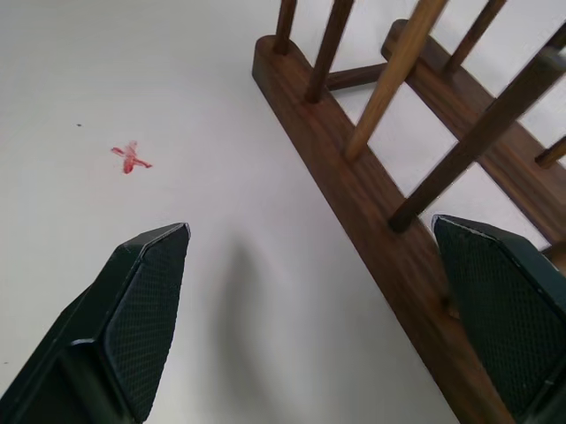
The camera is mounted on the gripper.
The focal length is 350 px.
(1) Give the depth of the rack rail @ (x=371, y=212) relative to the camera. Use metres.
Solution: 0.15
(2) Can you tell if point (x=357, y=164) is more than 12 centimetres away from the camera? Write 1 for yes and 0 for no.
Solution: 1
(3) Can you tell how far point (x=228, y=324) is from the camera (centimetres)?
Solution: 13
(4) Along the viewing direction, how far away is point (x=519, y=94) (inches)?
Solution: 3
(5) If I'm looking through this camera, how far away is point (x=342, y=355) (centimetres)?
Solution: 13
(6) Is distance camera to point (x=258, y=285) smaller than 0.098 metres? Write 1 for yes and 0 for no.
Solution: 0
